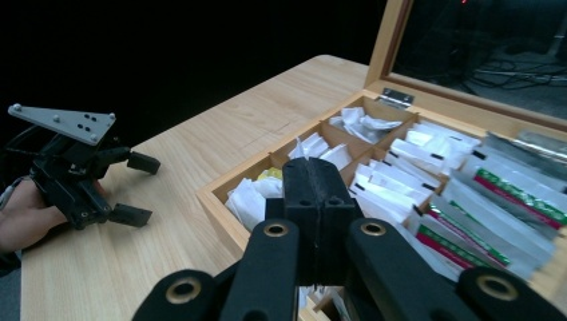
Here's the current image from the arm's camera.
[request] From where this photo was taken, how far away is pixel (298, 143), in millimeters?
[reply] 298 mm
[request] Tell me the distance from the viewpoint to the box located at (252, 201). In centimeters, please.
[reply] 24.7 cm
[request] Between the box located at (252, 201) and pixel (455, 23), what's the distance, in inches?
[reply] 11.7 in
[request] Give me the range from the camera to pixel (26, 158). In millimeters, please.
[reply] 296 mm
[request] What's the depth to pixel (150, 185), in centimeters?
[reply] 40.1 cm
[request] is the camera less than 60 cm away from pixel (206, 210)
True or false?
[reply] true
